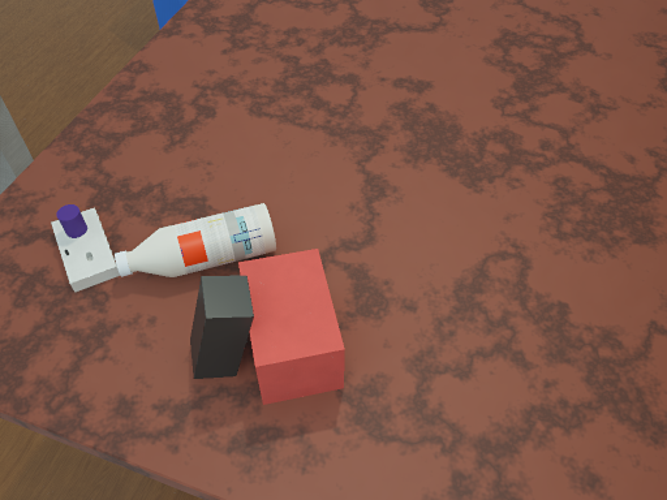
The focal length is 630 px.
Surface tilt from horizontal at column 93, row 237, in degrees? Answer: 1
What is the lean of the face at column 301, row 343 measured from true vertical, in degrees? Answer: 90
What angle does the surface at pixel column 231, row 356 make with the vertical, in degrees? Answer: 0
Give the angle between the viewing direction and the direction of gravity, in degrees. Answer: 39
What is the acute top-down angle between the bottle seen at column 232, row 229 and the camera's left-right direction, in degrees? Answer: 19
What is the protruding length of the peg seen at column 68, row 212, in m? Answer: 0.035
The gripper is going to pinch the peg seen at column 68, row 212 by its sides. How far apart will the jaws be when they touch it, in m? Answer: 0.028
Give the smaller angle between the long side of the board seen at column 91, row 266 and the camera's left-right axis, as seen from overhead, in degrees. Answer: 63
